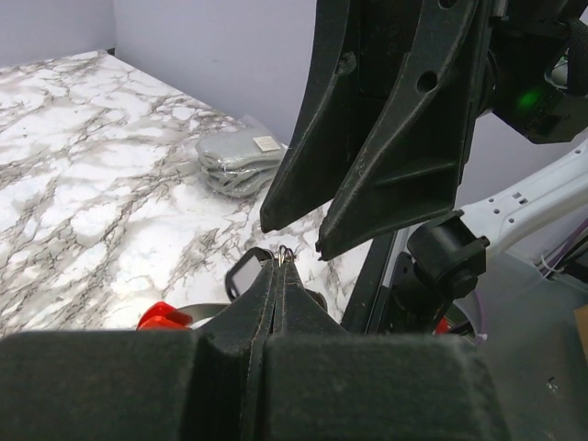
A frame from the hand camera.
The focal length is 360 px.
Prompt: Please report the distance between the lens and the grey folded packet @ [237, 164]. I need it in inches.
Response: 21.5 inches

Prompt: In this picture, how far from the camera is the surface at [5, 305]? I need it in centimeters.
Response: 34.4 centimeters

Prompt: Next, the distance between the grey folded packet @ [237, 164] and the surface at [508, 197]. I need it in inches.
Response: 14.4 inches

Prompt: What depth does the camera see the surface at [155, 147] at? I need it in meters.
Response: 0.596 meters

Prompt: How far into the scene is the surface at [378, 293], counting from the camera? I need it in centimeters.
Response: 51.6 centimeters

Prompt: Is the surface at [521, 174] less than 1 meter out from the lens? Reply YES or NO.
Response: YES

